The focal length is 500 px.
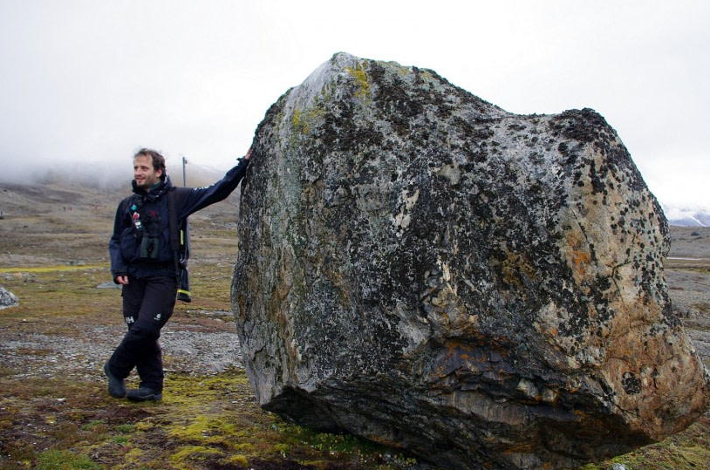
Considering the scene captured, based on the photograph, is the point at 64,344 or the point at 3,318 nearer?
the point at 64,344

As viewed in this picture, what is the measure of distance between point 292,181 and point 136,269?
3.68 meters

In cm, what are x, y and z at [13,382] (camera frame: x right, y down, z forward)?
(-731, 316, 1075)

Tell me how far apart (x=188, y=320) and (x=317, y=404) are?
16.1m

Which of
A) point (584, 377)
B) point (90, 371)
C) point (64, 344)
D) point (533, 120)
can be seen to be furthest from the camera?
point (64, 344)

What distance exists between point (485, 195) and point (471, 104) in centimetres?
214

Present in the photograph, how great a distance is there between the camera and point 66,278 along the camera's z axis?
36942 millimetres

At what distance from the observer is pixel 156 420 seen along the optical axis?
8.96 metres

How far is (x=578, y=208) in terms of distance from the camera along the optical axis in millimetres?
6857

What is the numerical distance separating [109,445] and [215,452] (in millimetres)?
1635

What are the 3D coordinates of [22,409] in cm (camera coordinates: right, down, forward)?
(-588, 308, 886)

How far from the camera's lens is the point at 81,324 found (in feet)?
63.7

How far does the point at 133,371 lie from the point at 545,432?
10082mm

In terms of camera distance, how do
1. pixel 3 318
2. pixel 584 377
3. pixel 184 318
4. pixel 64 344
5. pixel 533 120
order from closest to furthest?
pixel 584 377 < pixel 533 120 < pixel 64 344 < pixel 3 318 < pixel 184 318

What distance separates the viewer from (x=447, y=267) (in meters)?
7.15

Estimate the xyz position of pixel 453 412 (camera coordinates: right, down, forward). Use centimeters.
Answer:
(148, 267, 741)

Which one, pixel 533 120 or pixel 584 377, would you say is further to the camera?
pixel 533 120

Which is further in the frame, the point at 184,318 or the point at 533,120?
the point at 184,318

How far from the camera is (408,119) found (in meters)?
8.15

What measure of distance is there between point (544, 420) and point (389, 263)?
3302mm

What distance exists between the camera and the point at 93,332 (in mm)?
17925

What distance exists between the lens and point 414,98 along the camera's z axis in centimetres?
842

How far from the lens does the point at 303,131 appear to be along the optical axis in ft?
27.6
